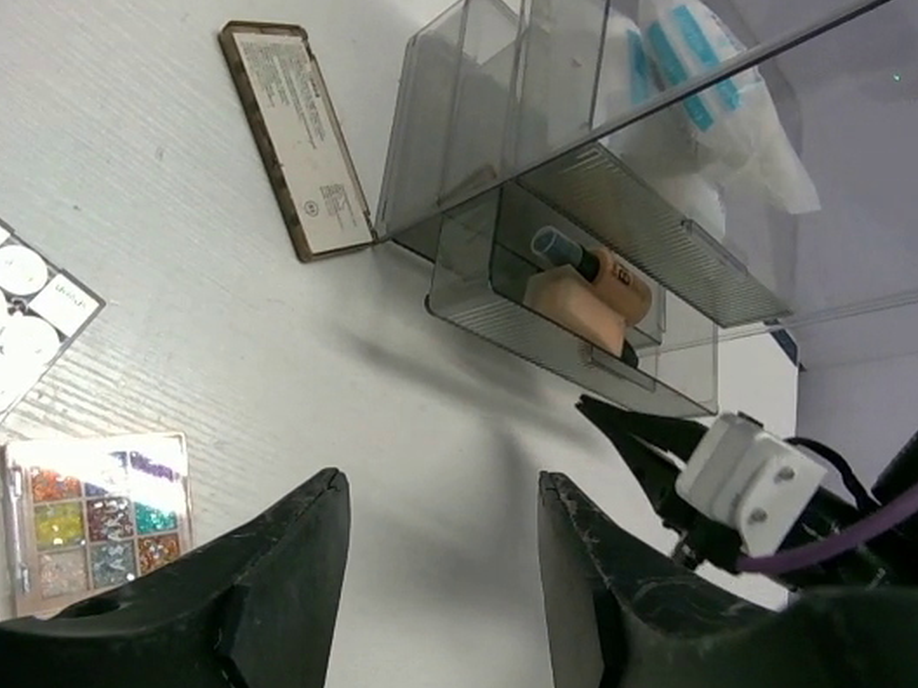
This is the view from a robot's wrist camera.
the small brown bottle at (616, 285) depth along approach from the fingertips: 254 millimetres
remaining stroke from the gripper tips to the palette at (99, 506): 68 millimetres
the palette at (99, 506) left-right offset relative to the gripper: 151 millimetres to the left
